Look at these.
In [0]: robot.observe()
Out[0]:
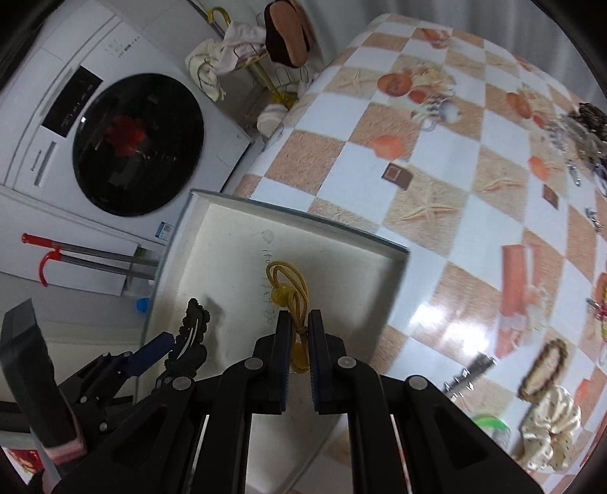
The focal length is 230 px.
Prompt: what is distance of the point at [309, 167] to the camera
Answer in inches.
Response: 8.5

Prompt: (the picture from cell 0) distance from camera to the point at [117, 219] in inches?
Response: 24.8

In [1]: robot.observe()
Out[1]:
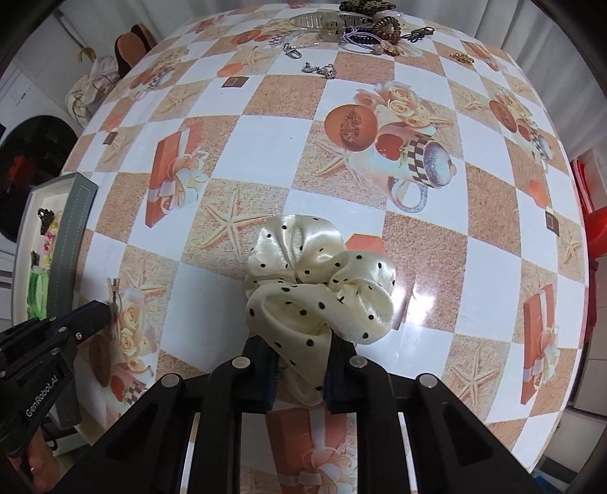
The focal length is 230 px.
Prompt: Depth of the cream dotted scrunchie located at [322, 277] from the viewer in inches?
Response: 4.4

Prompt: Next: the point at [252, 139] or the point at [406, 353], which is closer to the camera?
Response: point at [406, 353]

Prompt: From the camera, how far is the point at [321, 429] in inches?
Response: 4.7

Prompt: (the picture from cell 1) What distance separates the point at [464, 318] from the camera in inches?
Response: 4.8

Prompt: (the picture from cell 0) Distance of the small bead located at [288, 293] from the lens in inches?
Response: 5.1

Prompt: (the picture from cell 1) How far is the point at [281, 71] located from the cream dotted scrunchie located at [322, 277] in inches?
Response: 8.6

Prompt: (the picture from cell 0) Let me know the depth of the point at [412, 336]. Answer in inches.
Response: 6.2

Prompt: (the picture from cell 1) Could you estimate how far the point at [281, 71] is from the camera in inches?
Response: 7.2

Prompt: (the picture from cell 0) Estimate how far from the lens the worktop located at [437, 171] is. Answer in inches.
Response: 6.8

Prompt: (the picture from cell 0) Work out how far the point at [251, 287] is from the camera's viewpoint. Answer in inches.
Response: 8.2

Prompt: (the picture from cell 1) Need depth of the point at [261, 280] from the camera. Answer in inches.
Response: 4.6

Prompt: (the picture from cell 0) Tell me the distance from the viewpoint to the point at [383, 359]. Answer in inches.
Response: 6.4

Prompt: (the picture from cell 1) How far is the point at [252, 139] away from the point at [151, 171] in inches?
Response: 4.0

